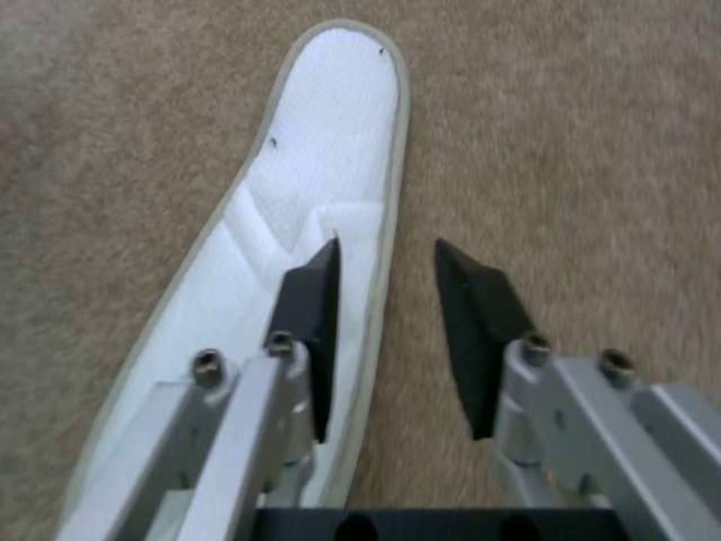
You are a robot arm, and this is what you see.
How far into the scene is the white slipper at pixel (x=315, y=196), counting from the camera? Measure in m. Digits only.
0.186
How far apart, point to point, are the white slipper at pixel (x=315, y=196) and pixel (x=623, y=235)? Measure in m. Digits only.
0.156
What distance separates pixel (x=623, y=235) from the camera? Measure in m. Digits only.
0.178
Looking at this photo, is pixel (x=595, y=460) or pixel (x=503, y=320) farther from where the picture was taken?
pixel (x=503, y=320)
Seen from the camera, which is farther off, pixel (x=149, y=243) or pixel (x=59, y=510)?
pixel (x=149, y=243)
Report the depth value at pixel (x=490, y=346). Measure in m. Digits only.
0.086
